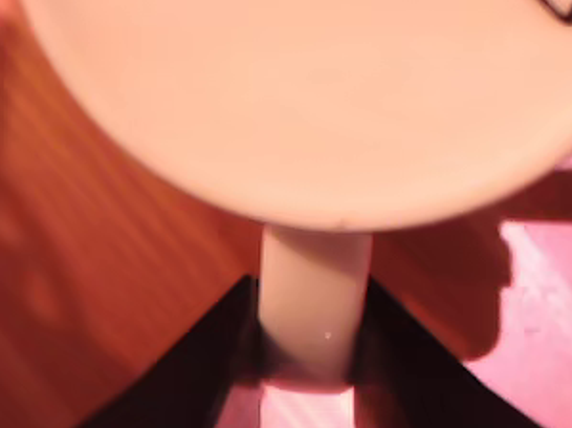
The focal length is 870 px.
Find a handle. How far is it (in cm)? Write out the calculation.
Location: (314, 272)
Edges: (259, 303), (362, 311)
Apparent size = sqrt((362 - 259)**2 + (311 - 303)**2) = 103 px
True size ~ 1.3 cm
Depth = focal length * true size / apparent size = 870 * 1.3 / 103 = 11.0 cm
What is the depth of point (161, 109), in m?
0.089
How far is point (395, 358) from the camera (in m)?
0.102
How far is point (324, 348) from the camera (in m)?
0.113
